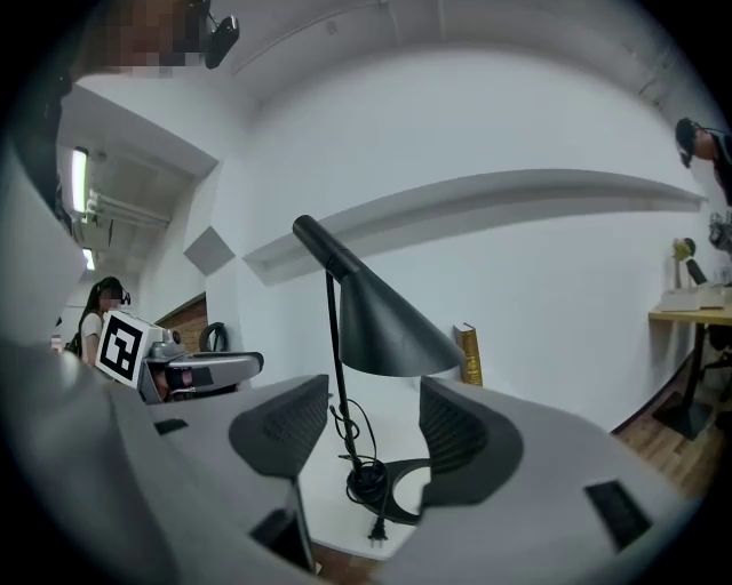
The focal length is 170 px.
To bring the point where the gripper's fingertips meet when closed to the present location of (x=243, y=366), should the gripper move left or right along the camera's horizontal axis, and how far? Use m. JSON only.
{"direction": "left", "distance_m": 0.135}

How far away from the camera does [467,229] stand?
0.637 meters

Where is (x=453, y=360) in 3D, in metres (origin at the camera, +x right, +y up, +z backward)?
(0.089, -0.072, -0.162)

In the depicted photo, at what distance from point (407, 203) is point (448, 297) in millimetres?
412

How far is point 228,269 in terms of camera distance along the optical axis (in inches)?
31.02

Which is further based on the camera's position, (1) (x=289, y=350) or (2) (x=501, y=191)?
(1) (x=289, y=350)

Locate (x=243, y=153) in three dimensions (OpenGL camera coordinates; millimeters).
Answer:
(-828, 917, -809)

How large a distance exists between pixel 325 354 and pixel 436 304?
0.548m

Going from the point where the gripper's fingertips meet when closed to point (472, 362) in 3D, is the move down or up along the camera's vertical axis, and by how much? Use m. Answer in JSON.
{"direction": "down", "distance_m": 0.167}

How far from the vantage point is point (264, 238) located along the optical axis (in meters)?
0.739

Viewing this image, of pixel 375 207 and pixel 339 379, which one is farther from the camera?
pixel 375 207

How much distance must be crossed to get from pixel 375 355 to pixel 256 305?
918mm

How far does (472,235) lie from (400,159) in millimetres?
419

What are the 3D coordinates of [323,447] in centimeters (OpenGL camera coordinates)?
(-21.1, -73.2, -63.5)

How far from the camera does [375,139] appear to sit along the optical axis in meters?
0.601

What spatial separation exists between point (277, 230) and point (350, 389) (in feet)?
2.597

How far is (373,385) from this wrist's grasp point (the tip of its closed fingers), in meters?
0.671

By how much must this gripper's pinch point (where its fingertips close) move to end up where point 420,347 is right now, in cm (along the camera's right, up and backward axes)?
(5.9, -0.3, -5.8)

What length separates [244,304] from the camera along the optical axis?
0.779 meters

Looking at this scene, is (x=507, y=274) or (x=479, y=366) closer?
(x=479, y=366)

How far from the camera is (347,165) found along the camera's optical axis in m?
0.631

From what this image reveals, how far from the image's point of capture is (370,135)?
61.0 centimetres

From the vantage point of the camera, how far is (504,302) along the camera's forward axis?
1.880ft

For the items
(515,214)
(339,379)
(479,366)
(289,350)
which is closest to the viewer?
(339,379)

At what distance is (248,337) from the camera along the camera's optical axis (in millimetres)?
768

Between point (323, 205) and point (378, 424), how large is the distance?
96.9 centimetres

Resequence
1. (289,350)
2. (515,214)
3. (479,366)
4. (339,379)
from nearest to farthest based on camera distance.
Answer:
1. (339,379)
2. (479,366)
3. (515,214)
4. (289,350)
